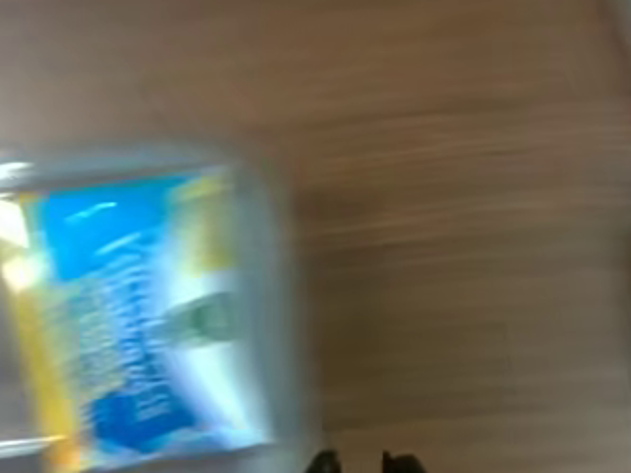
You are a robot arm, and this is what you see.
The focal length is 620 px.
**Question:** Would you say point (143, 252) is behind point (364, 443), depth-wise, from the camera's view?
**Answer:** nope

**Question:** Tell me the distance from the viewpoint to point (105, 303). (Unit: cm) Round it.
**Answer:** 24

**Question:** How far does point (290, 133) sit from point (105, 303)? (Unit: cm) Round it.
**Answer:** 10

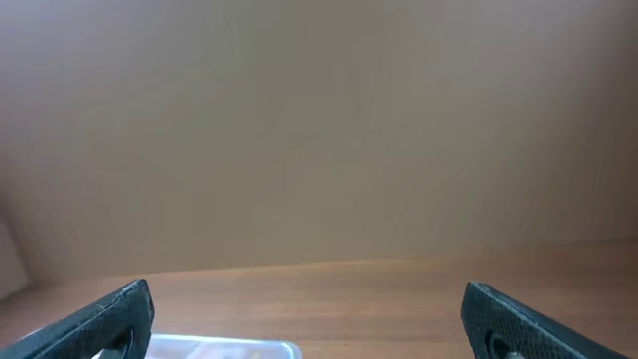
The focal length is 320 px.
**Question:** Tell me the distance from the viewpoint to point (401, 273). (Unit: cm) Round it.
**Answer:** 60

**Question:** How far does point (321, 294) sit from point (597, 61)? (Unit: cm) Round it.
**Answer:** 59

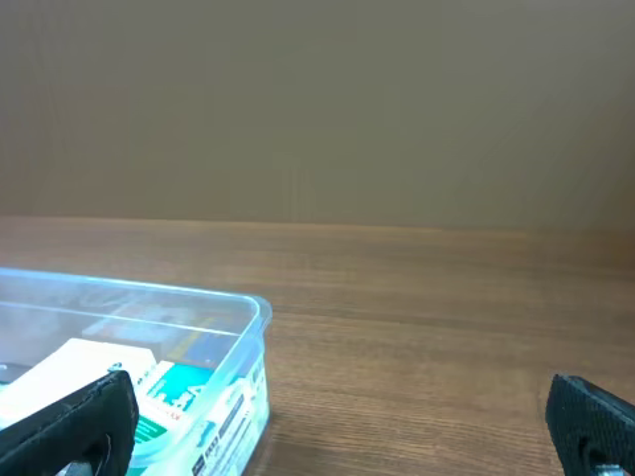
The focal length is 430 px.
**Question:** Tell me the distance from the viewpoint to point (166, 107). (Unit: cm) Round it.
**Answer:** 63

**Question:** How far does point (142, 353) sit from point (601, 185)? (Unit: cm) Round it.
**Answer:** 57

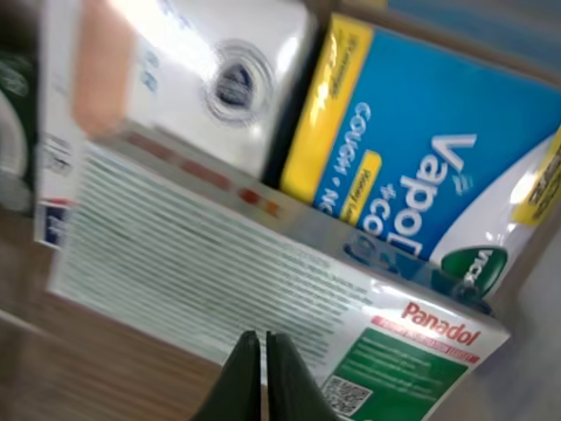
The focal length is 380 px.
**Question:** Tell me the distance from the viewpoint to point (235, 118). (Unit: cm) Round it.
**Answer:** 11

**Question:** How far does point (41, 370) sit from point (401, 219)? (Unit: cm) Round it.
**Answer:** 23

